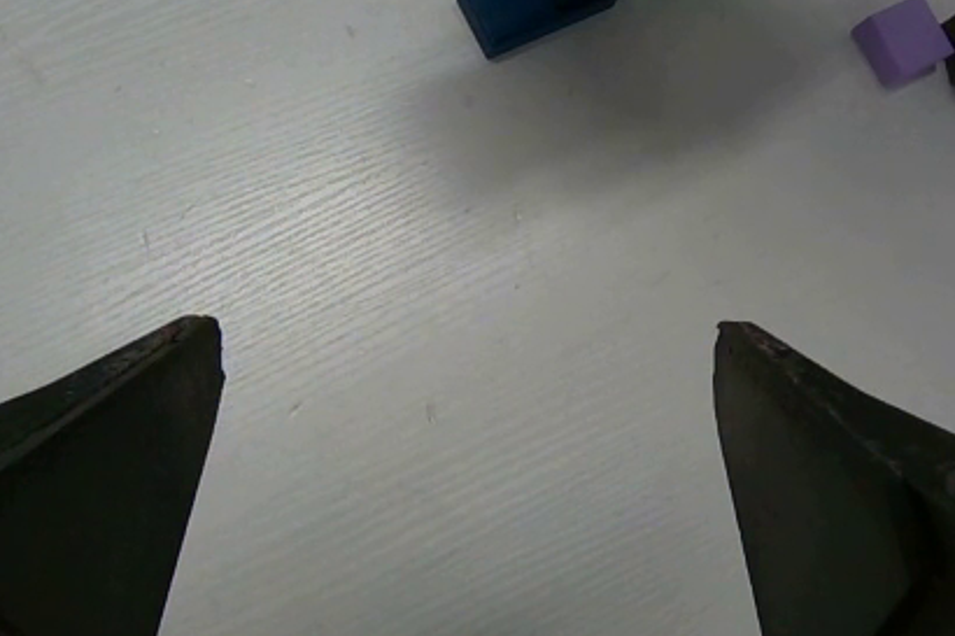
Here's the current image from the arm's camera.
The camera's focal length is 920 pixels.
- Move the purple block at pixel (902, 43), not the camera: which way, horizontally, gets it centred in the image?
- left
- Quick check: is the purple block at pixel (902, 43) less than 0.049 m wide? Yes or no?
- yes
